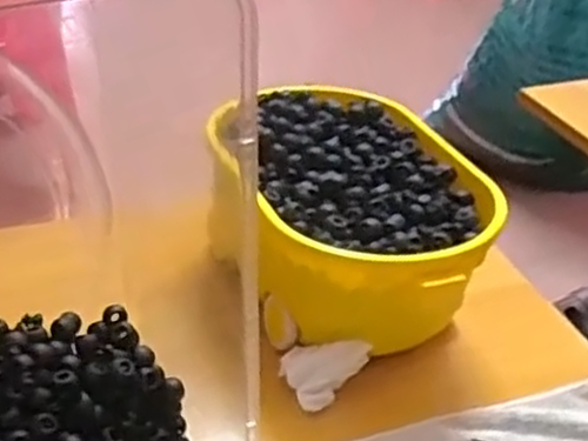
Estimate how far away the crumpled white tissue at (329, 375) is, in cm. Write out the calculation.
Edges: (279, 360), (369, 360)
True span ~ 5.9 cm
Span in the image = 369 - 279 = 90 px
Focal length ~ 830 px
Depth = focal length * true span / span in the image = 830 * 5.9 / 90 = 54.4 cm
